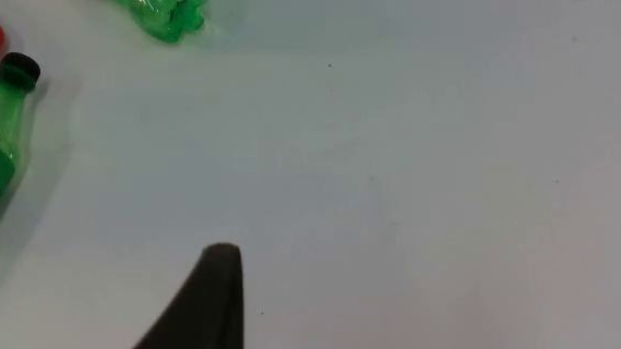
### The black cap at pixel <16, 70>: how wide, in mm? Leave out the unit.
29

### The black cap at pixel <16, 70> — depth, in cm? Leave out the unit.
48.9

